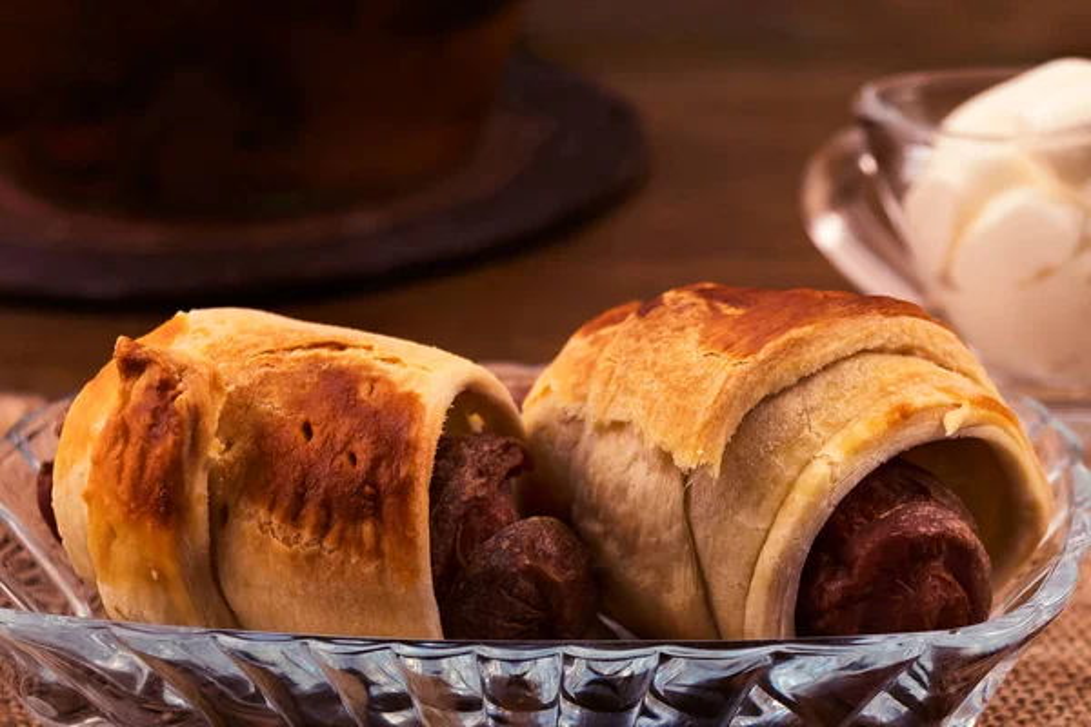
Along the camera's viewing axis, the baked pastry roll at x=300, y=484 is 14 inches out.
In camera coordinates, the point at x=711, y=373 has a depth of 14 inches.
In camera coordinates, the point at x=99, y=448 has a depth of 14 inches.
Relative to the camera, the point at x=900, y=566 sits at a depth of 13 inches.
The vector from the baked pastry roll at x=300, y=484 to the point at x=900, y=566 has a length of 3 inches.
